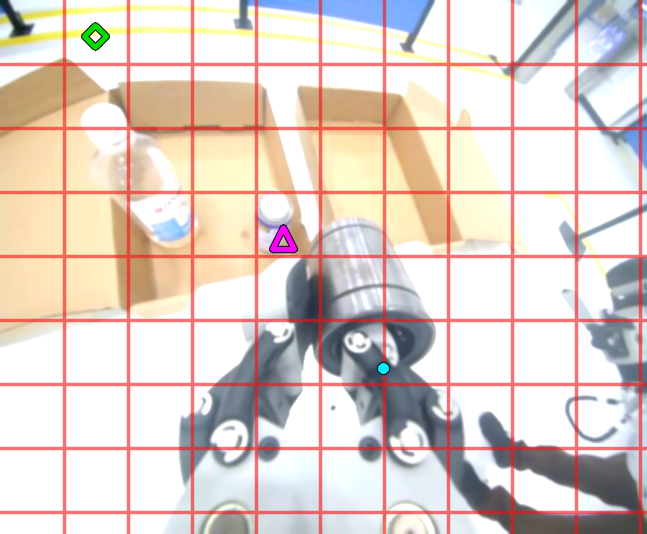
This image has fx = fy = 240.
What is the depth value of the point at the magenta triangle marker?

~32.9 centimetres

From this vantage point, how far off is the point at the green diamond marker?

~134.4 centimetres

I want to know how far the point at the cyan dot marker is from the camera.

~8.2 centimetres

